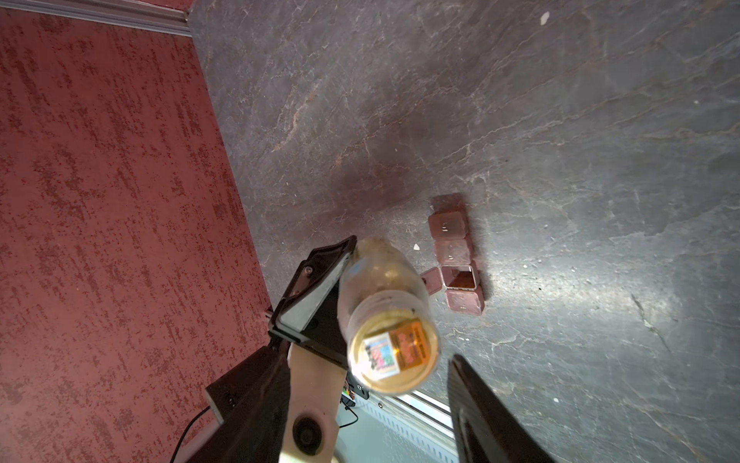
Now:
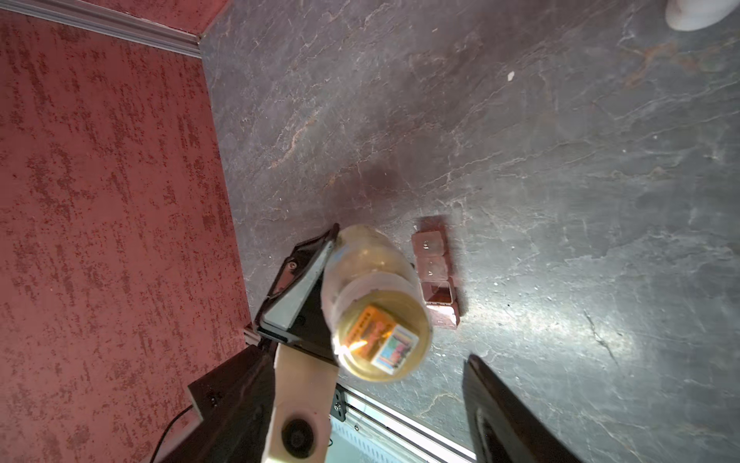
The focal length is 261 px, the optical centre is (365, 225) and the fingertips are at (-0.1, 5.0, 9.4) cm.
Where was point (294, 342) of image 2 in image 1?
[306, 343]
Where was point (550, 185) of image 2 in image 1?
[594, 151]
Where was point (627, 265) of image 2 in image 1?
[691, 242]
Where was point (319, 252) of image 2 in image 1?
[336, 262]
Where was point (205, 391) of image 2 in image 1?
[222, 392]
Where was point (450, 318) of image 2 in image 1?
[474, 304]
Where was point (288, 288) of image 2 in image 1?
[304, 292]
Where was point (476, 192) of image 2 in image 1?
[501, 165]
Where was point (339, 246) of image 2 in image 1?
[356, 260]
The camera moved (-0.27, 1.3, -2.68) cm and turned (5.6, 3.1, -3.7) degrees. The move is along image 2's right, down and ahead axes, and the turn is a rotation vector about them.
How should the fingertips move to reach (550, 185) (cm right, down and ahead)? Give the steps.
In image 1: (594, 151)
Lens distortion: small
Corrected for the turn = (594, 151) rotated by (-5.6, -3.1, 3.7) degrees = (569, 194)
Parallax in x = 569 - 550 = 19 px
Pixels from centre = 569 - 365 = 204 px
Depth = (focal length * move right - pixels from centre * move ahead) / parallax = (261 * (-0.27) - 204 * (-2.68)) / 19 = (-70.47 - (-546.72)) / 19 = 476.25 / 19 = 25.1 cm
Right of the camera ≈ 17.8 cm
Down from the camera ≈ -3.6 cm
Offset = (right, down, depth) - fingertips = (17.8, -3.6, 25.1) - (-0.1, 5.0, 9.4) = (17.9, -8.6, 15.7) cm
Between the fingers? no
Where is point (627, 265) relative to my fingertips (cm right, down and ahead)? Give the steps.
In image 1: (691, 242)
Lens distortion: small
Corrected for the turn = (691, 242) rotated by (-5.6, -3.1, 3.7) degrees = (659, 286)
Parallax in x = 659 - 627 = 32 px
Pixels from centre = 659 - 365 = 294 px
Depth = (focal length * move right - pixels from centre * move ahead) / parallax = (261 * (-0.27) - 294 * (-2.68)) / 32 = (-70.47 - (-787.92)) / 32 = 717.45 / 32 = 22.4 cm
Right of the camera ≈ 22.6 cm
Down from the camera ≈ 3.2 cm
Offset = (right, down, depth) - fingertips = (22.6, 3.2, 22.4) - (-0.1, 5.0, 9.4) = (22.7, -1.8, 13.0) cm
Between the fingers? no
